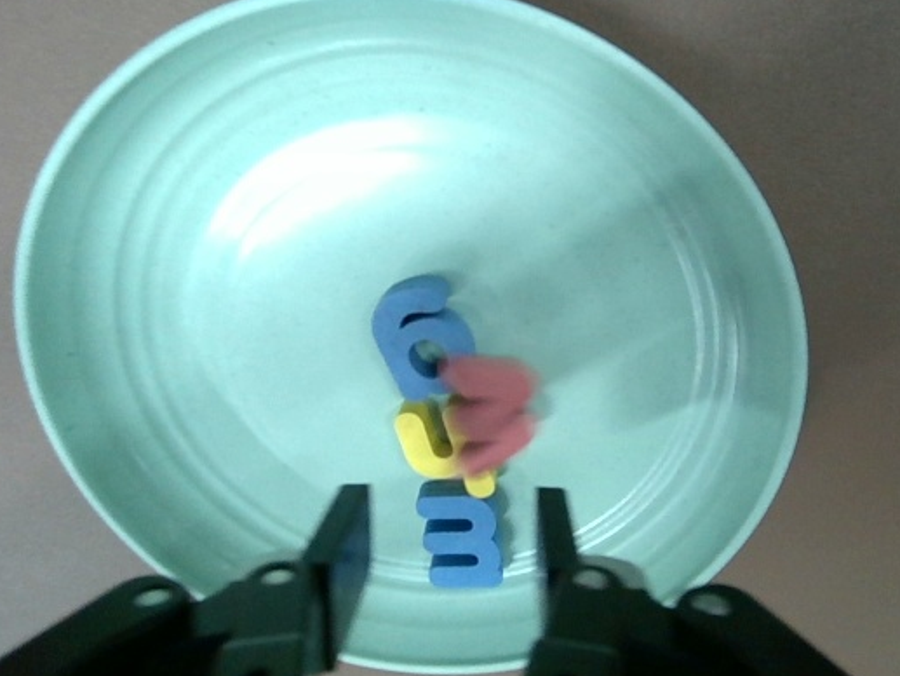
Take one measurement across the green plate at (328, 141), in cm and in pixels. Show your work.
Real span ≈ 19.2 cm
Edge pixels: (51, 154), (777, 487)
Span in pixels = sqrt((777 - 51)^2 + (487 - 154)^2) = 799 px
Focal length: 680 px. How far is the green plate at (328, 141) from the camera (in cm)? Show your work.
Distance = focal length * real span / span in pixels = 680 * 19.2 / 799 = 16.3 cm
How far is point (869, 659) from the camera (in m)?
0.231
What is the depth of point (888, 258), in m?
0.174
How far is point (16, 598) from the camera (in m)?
0.253
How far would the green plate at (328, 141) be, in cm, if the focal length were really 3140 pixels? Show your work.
Distance = focal length * real span / span in pixels = 3140 * 19.2 / 799 = 75.5 cm
